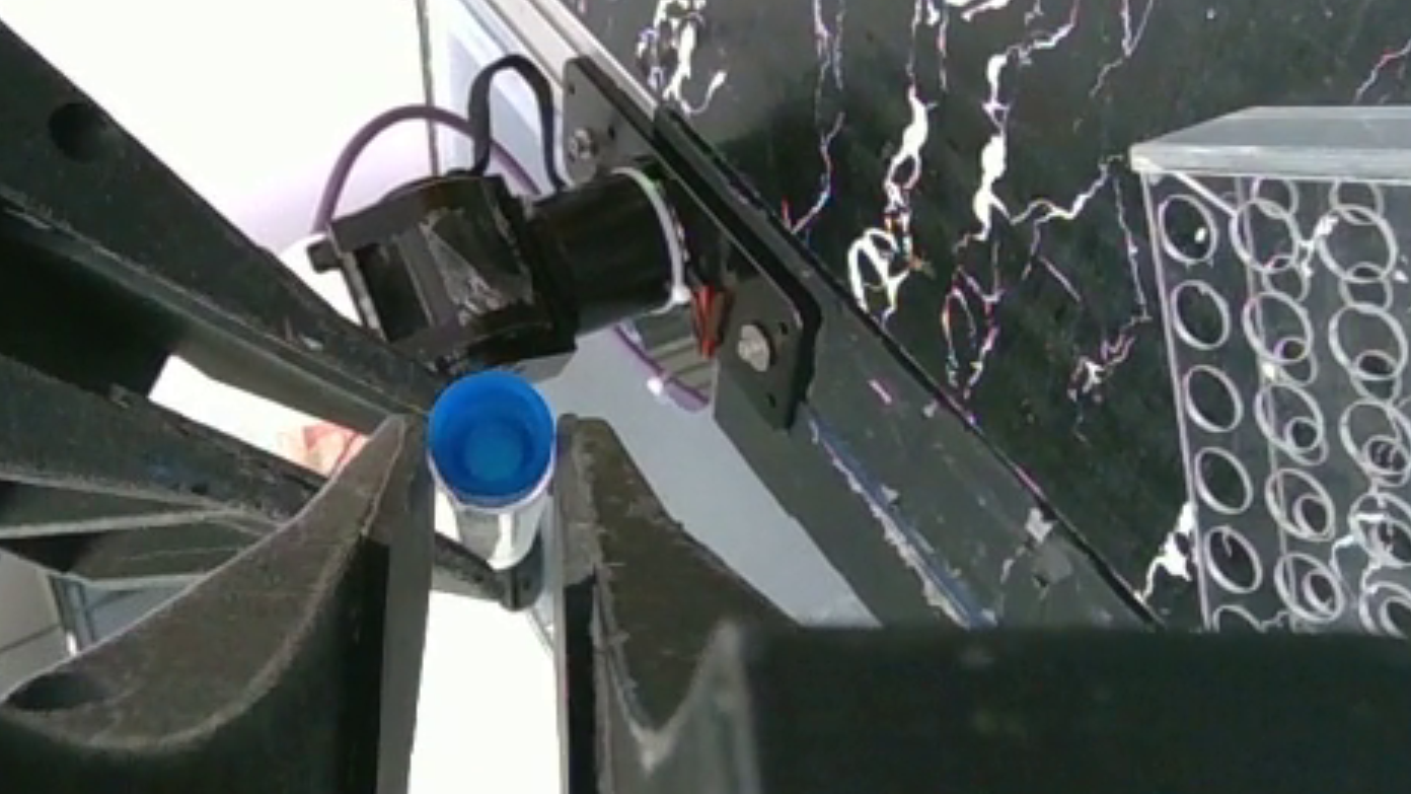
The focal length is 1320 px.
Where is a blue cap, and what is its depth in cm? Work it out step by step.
Position in the image: (488, 418)
Edge pixels: (492, 372), (492, 509)
Size in pixels = 509 − 372 = 137 px
Real size ≈ 1.4 cm
Depth = focal length × real size / size in pixels = 1320 × 1.4 / 137 = 13.5 cm
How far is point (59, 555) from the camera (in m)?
0.21
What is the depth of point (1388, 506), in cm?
28.1
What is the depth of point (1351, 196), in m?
0.25
